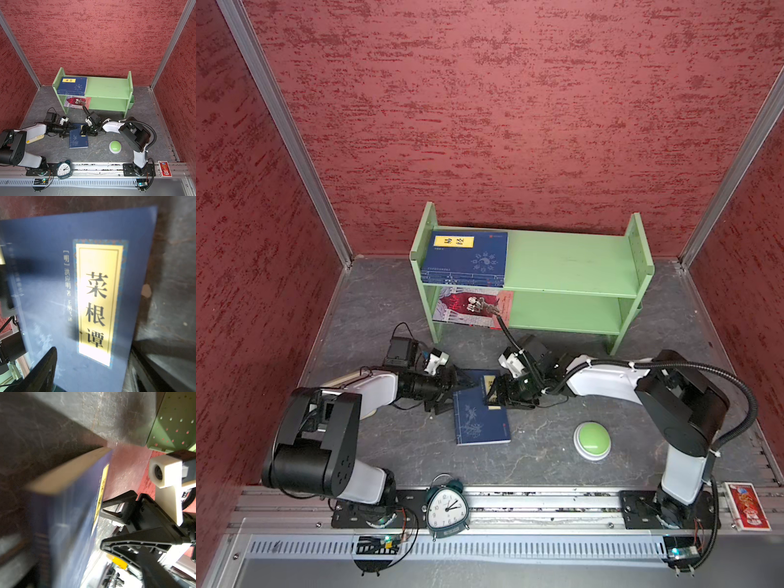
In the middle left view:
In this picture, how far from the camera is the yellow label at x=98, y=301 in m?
About 0.080 m

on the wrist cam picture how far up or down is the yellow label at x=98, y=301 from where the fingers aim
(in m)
Up by 0.047 m

